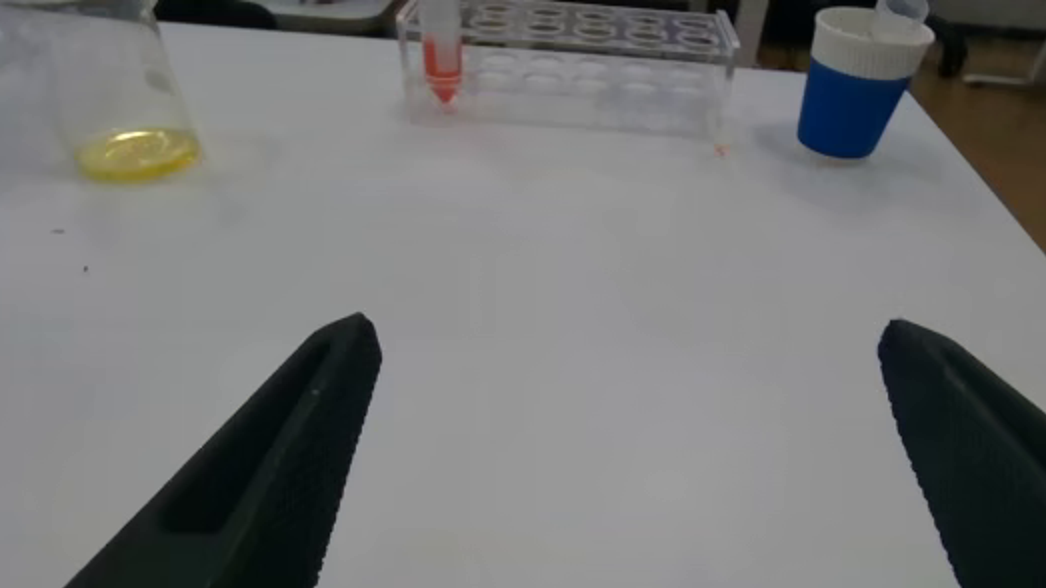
| the cup at (863,67) real width | 2.5 inches |
